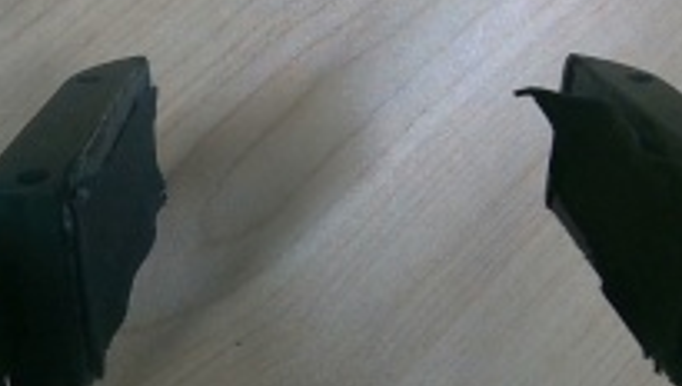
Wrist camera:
Query: Could you check if point (377, 31) is closer to the camera than 7 centimeters? True or false?
Result: False
Query: Point (517, 207) or point (168, 91), farther from camera?
Result: point (517, 207)
Query: Which sits further from the lens, point (444, 138) or point (74, 231)?
Result: point (444, 138)
Query: So how far away from us is point (204, 74) in this picture? Answer in centimeters. A rough figure will do.
Result: 12
Query: How far apart are point (321, 294) and point (74, 231) in real space, point to point? Answer in centimeters. A rough figure will do.
Result: 7
Query: Using depth, how far is point (517, 207) from point (377, 31)? Answer in centimeters. A rough figure will do.
Result: 5
Query: If I'm looking through this camera, how far away is point (321, 294)? Answer in centimeters. A rough figure will do.
Result: 14
